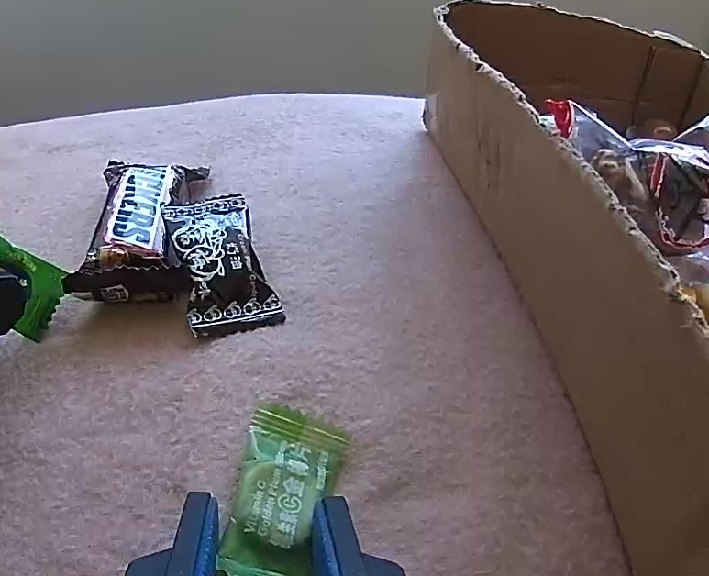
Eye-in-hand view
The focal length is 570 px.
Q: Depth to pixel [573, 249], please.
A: 132 mm
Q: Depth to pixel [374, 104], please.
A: 270 mm
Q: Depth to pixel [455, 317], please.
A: 173 mm
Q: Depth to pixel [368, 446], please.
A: 138 mm
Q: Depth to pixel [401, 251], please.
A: 193 mm
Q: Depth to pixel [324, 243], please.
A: 193 mm
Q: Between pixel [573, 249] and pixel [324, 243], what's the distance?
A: 89 mm
